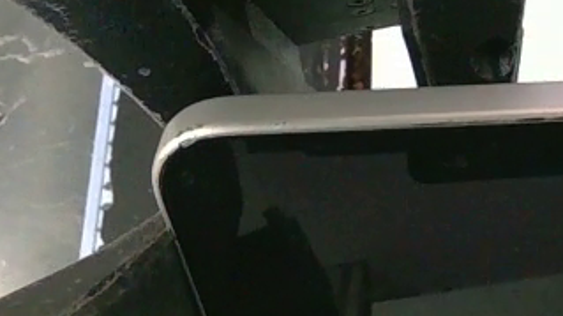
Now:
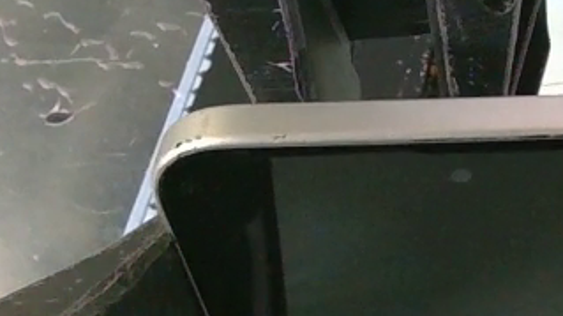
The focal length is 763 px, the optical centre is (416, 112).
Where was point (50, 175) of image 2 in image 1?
out of view
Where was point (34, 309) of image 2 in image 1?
on the gripper
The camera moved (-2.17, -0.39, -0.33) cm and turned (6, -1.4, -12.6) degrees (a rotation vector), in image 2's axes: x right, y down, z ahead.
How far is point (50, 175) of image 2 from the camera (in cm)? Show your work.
In image 1: out of view, so can't triangulate
Estimated depth ~ 39.0 cm
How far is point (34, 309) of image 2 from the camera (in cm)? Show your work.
In image 1: it moves with the camera, so can't triangulate
Estimated depth ~ 8.7 cm
